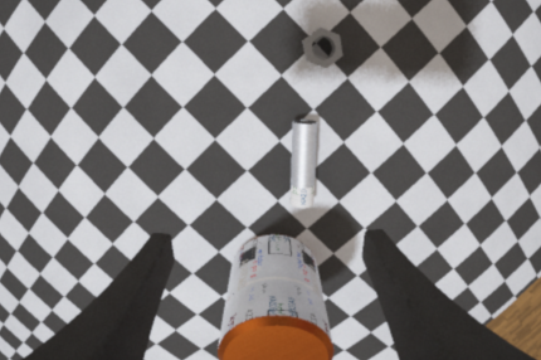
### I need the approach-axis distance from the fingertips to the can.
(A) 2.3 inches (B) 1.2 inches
A

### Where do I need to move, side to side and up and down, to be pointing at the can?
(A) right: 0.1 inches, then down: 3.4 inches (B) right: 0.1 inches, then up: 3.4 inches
A

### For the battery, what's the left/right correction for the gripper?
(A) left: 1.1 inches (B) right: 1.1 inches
B

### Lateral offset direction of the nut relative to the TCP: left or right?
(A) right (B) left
A

